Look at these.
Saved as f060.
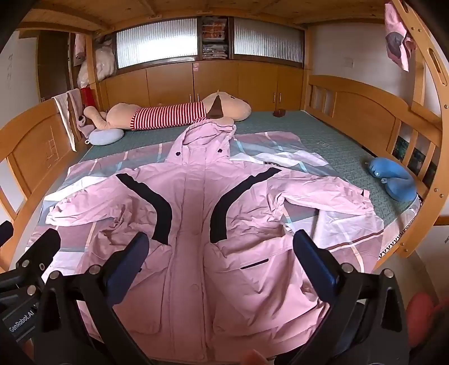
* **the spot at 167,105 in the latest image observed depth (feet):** 4.6
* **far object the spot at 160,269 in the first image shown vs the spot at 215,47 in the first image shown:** spot at 215,47 in the first image shown
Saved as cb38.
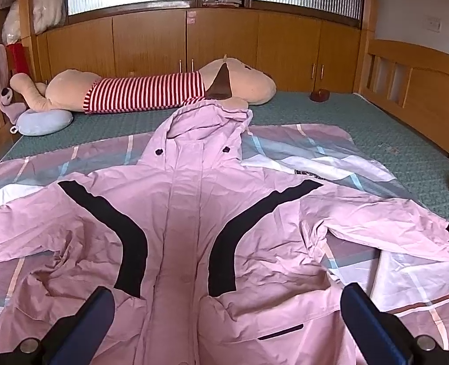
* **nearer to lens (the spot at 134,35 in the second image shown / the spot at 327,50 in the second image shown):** spot at 134,35 in the second image shown
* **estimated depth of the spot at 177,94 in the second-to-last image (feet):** 4.5
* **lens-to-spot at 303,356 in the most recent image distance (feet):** 1.0
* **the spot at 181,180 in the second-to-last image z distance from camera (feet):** 2.3
